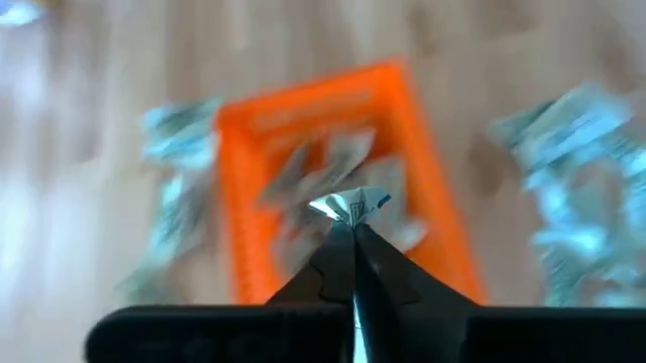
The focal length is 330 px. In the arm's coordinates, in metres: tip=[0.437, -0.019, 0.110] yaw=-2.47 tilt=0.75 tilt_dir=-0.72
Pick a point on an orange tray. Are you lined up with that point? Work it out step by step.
Orange tray: at (240, 192)
Spot straight below the gripper: (370, 276)
Error right in the image ≈ -0.070 m
Error up in the image ≈ 0.044 m
Image right, in the arm's axes = (cos(yaw), sin(yaw)) = (cos(-2.47), sin(-2.47)) = (-0.783, -0.622)
Image up, in the arm's axes = (-sin(yaw), cos(yaw)) = (0.622, -0.783)
Move = error right × image right + error up × image up = -0.070 × (-0.783, -0.622) + 0.044 × (0.622, -0.783) = (0.082, 0.009) m
Target = tip + move = (0.437, -0.019) + (0.082, 0.009) = (0.519, -0.010) m
Length of the move = √(0.082² + 0.009²) = 0.082 m
Lined up (within 0.02 m)? 0.082 ≥ 0.02, so no
